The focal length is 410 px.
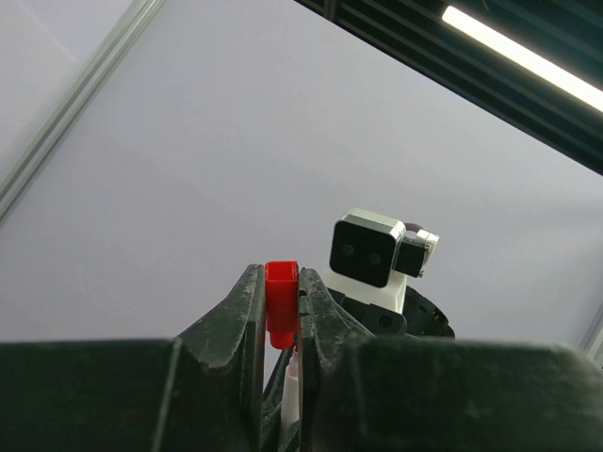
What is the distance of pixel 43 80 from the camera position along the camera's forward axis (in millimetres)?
667

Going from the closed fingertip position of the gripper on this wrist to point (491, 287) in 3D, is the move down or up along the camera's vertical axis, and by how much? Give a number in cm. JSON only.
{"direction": "down", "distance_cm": 9.0}

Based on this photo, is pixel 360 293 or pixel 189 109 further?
pixel 189 109

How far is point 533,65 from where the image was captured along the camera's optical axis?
2.120 metres

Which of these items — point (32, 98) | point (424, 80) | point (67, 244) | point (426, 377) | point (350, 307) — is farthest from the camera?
point (424, 80)

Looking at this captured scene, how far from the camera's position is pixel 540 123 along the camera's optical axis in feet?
8.524

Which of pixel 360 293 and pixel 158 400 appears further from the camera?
pixel 360 293

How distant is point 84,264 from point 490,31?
2.189 m

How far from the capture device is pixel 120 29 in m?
0.747

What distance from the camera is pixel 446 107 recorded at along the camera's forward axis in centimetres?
76.2

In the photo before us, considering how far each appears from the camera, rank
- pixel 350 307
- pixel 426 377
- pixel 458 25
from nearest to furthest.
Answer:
pixel 426 377 → pixel 350 307 → pixel 458 25

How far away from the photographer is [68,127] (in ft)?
2.423

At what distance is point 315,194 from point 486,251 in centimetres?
32.1

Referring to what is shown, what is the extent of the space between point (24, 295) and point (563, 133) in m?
2.932

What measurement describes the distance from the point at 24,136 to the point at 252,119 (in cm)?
40.3

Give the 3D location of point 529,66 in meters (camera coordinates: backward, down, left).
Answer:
(-2.131, -0.823, -1.171)

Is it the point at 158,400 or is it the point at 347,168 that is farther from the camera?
the point at 347,168

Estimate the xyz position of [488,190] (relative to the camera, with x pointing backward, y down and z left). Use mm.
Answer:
(-746, -64, -337)

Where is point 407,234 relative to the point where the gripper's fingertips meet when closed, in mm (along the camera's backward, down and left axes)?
(-123, -13, -78)

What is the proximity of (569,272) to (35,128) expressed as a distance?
0.985 m

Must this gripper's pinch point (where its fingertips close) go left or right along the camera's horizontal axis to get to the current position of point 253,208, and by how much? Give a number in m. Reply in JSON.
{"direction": "left", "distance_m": 0.078}

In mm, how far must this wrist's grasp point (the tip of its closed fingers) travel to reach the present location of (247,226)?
588

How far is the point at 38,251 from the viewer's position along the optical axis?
0.714 metres

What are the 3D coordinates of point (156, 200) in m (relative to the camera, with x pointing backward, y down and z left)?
(-0.732, -0.047, 0.264)

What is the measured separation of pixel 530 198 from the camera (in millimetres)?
746

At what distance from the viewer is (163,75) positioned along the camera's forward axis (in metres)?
0.758

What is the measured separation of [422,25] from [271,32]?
2.014 meters
